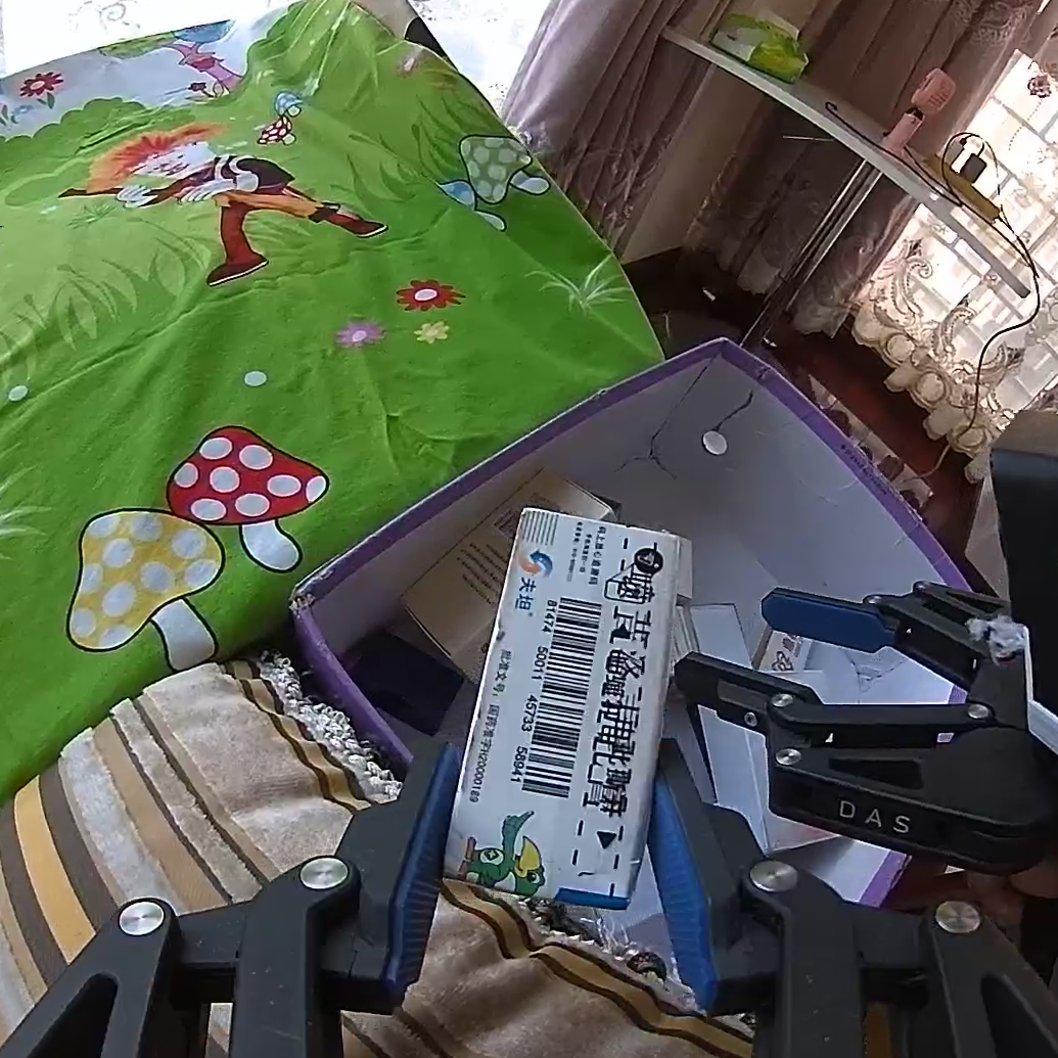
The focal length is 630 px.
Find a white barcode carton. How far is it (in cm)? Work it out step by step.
Pixel: (572, 701)
Endpoints: (477, 693), (661, 725)
Size in the image = √((661 - 477)² + (725 - 693)²) = 187 px
True size ≈ 3.2 cm
Distance from the camera = focal length · true size / size in the image = 630 · 3.2 / 187 = 10.8 cm
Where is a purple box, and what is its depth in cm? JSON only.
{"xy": [475, 487], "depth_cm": 25.3}
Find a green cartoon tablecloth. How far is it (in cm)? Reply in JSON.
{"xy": [97, 292], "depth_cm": 24.2}
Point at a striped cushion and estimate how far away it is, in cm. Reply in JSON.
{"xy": [169, 865], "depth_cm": 11.0}
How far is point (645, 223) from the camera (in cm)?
126.8
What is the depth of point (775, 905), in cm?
7.1
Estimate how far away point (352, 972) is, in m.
0.064
